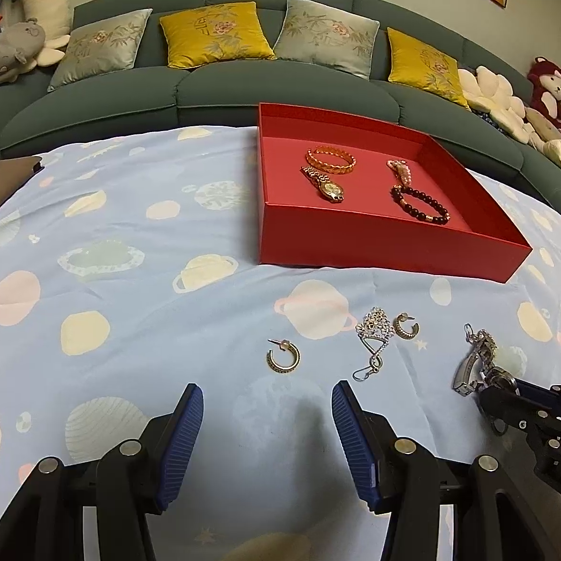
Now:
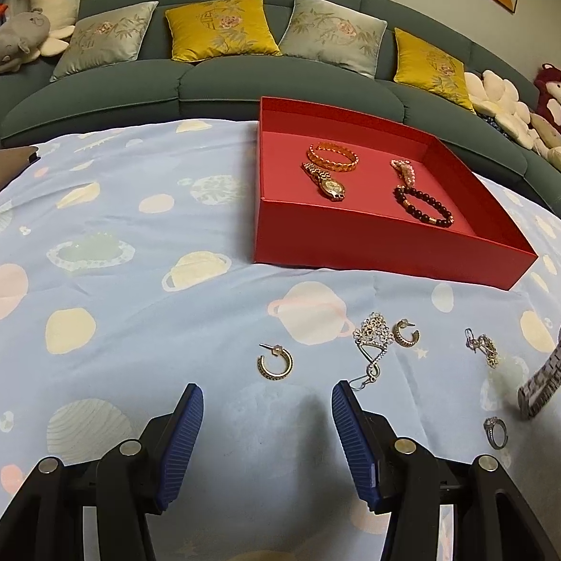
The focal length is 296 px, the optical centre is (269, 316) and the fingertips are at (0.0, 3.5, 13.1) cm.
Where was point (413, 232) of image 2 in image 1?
[411, 230]
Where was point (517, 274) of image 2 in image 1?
[513, 267]
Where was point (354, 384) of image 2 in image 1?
[358, 375]
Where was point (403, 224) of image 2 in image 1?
[401, 223]
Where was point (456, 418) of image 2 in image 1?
[457, 410]
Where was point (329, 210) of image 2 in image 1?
[329, 212]
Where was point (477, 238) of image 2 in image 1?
[473, 234]
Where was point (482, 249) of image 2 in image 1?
[478, 244]
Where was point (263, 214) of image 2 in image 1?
[267, 217]
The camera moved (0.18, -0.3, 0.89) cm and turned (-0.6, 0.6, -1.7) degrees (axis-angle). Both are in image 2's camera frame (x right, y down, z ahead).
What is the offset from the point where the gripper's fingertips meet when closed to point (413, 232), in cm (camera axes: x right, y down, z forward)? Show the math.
In image 1: (411, 230)
Lens distortion: too large to triangulate
Estimated depth: about 15.9 cm
Right of the camera: about 8.7 cm
Down from the camera: about -5.1 cm
Offset = (right, down, depth) - fingertips = (8.7, -5.1, 15.9) - (0.0, 3.5, 13.1) = (8.7, -8.6, 2.8) cm
If I closed now, would that point be between the fingertips? no
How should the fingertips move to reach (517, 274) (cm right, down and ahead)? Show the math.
In image 1: (513, 267)
Lens distortion: too large to triangulate
Estimated depth: about 18.8 cm
Right of the camera: about 21.6 cm
Down from the camera: about -3.7 cm
Offset = (right, down, depth) - fingertips = (21.6, -3.7, 18.8) - (0.0, 3.5, 13.1) = (21.6, -7.2, 5.7) cm
If I closed now, would that point be between the fingertips? no
